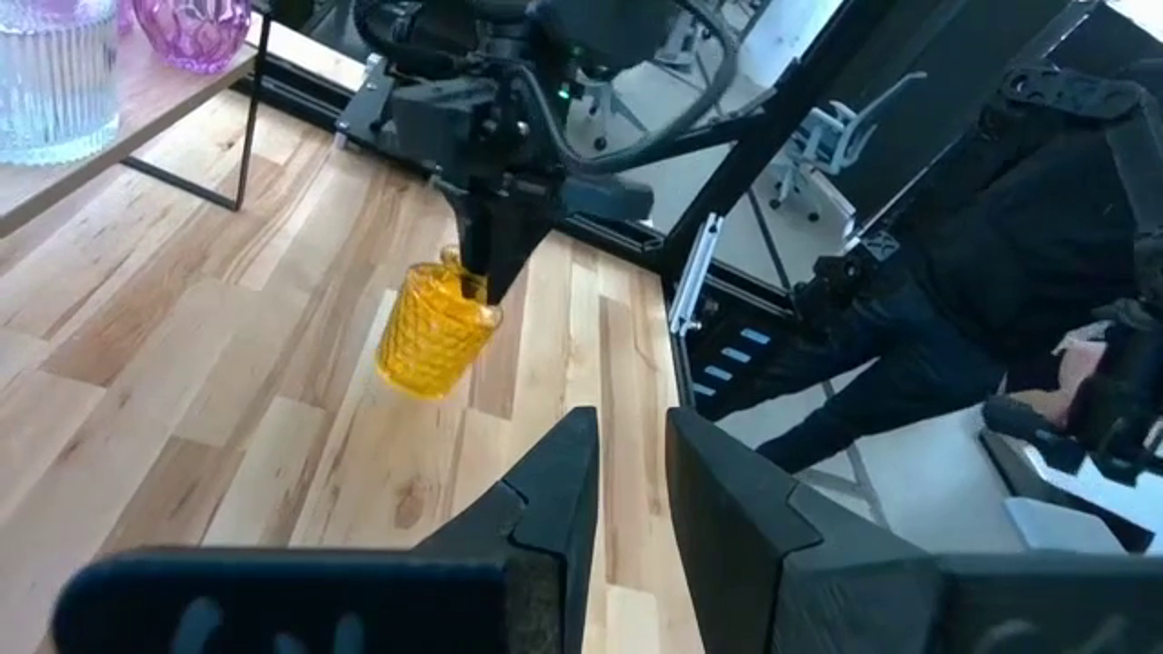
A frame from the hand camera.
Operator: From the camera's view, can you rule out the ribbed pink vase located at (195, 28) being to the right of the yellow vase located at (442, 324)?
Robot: Yes
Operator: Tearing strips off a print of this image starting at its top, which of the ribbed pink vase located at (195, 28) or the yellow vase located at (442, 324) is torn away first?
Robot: The ribbed pink vase
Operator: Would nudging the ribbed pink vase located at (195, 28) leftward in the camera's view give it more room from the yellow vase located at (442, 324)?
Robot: Yes
